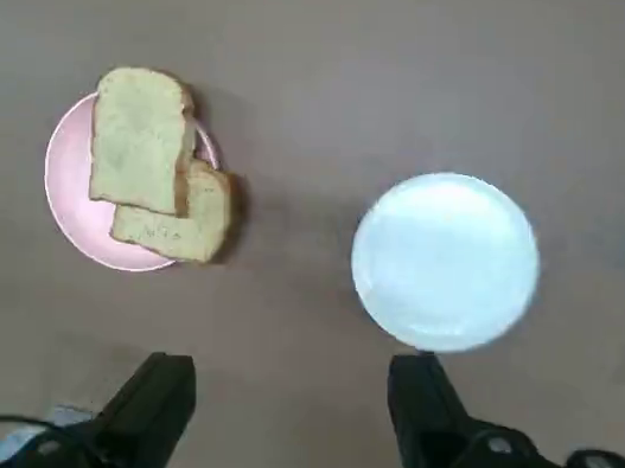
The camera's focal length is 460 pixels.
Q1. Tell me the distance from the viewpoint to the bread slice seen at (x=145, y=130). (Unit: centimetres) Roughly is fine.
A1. 46

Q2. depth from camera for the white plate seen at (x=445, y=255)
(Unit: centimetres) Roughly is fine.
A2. 48

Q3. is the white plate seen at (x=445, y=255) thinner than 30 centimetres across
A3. yes

